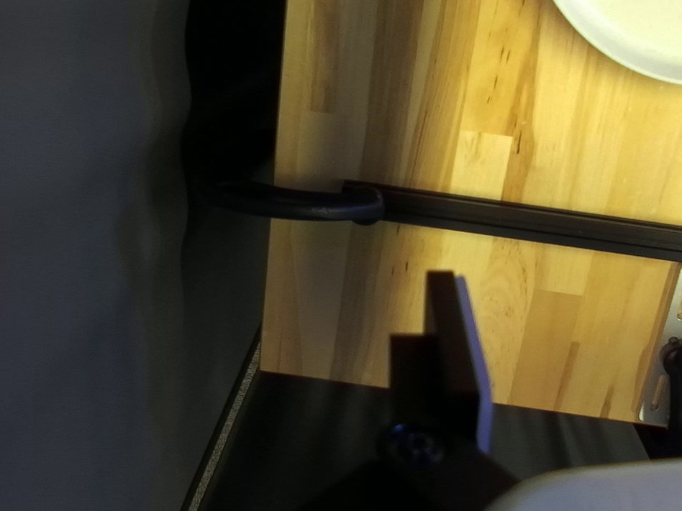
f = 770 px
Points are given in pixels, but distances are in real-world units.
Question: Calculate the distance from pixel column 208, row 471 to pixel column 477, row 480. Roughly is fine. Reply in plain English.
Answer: The Euclidean distance from pixel column 208, row 471 to pixel column 477, row 480 measures 0.82 meters.

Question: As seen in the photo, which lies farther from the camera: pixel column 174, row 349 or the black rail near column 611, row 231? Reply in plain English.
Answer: Of pixel column 174, row 349 and the black rail near column 611, row 231, the one sitting further away is pixel column 174, row 349.

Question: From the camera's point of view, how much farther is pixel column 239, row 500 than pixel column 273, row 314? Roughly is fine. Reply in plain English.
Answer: The offset in depth of pixel column 239, row 500 relative to pixel column 273, row 314 is 0.18 meters.

